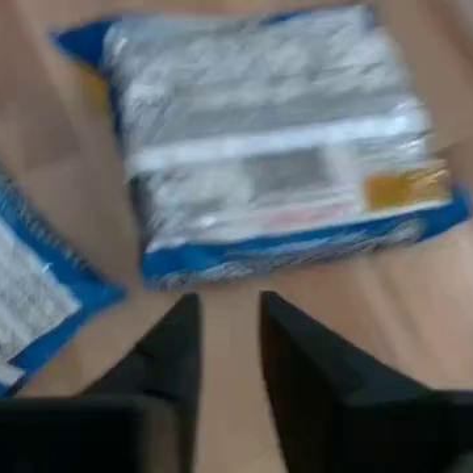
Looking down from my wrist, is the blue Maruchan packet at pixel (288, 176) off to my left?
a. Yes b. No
b. No

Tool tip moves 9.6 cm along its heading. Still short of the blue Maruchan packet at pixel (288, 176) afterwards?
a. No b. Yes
a. No

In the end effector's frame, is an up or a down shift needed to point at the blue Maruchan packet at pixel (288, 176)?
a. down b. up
b. up

